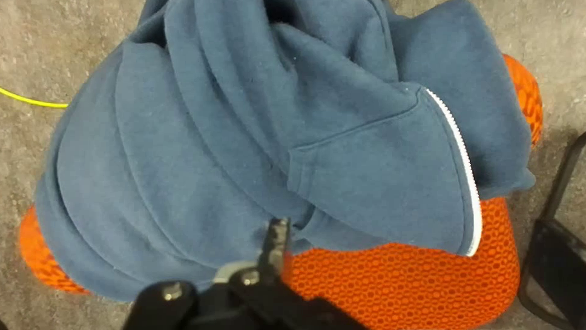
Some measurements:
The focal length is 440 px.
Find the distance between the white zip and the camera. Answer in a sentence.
Its depth is about 266 millimeters.

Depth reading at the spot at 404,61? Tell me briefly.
Around 285 millimeters.

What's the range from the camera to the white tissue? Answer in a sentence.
This photo doesn't show any white tissue.

